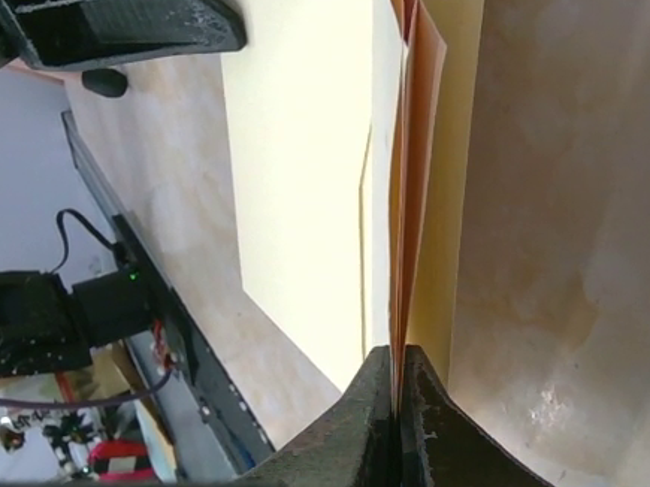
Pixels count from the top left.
The distance between the camera and the surface at (504, 359) comes out to 6.8 inches.
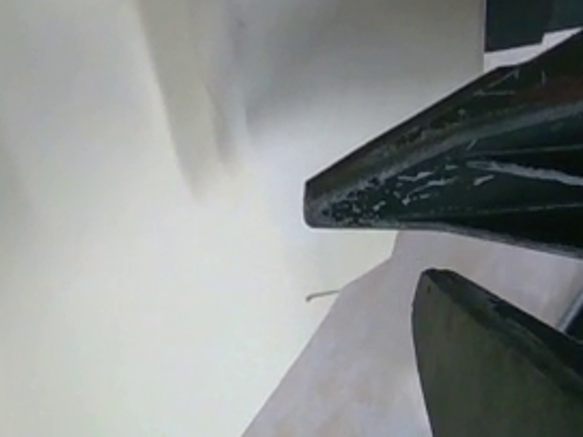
The distance between the camera and the surface at (543, 80) comes out to 6.6 inches.
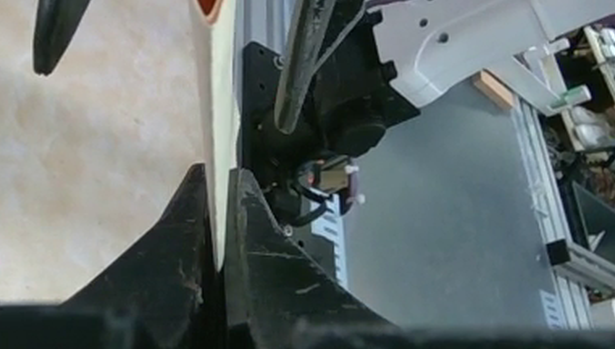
The distance between the camera and the surface at (594, 130) comes out to 122.7 inches.
